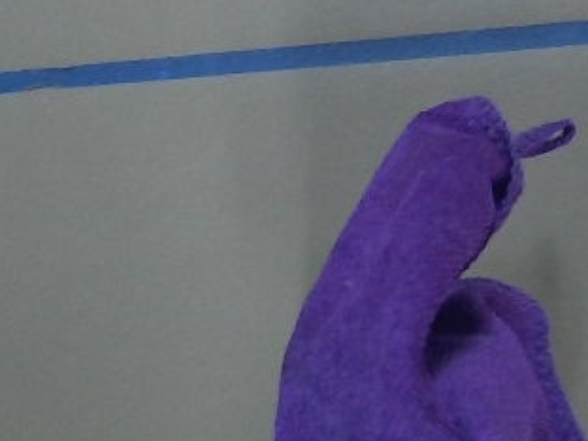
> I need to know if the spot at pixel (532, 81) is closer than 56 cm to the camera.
yes
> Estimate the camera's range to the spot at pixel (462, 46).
The spot at pixel (462, 46) sits about 35.0 cm away.
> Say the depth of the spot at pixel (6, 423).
Estimated at 37.4 cm.
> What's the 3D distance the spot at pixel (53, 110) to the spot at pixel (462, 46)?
Straight line: 17.7 cm.
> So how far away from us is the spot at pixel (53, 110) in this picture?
The spot at pixel (53, 110) sits about 38.4 cm away.
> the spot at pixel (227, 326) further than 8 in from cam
yes
